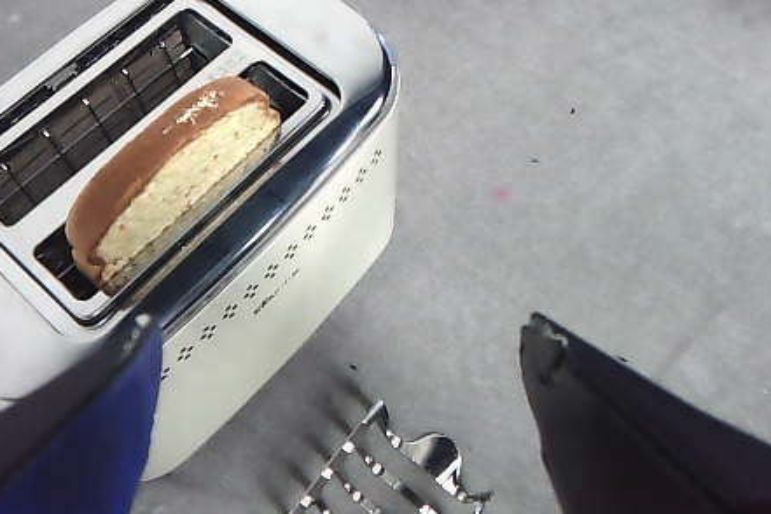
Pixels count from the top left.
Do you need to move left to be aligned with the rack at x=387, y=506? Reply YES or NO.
NO
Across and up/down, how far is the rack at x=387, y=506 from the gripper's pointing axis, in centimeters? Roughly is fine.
3 right, 26 down
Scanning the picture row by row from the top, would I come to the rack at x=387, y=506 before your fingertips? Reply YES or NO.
NO
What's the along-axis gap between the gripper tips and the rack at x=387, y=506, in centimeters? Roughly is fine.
25
